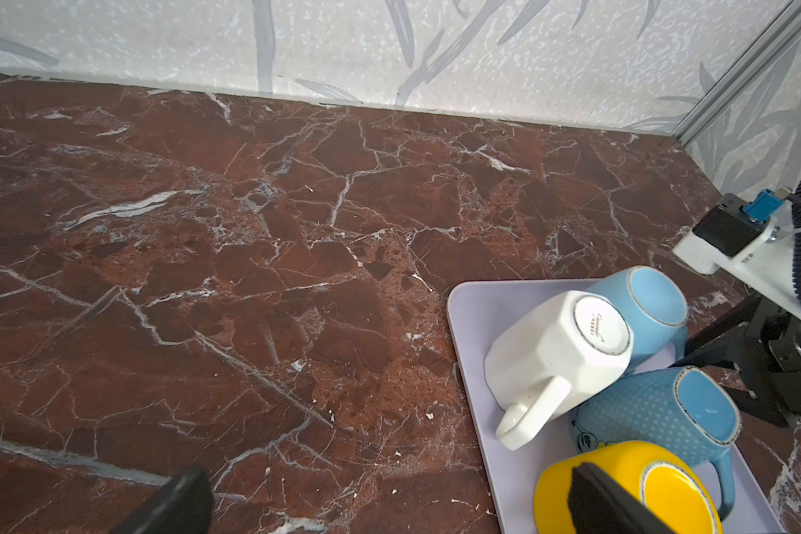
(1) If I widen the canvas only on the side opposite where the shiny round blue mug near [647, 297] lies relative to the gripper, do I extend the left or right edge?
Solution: left
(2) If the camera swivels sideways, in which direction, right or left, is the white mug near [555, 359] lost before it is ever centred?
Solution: left
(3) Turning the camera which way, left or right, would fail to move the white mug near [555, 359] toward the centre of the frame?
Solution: left
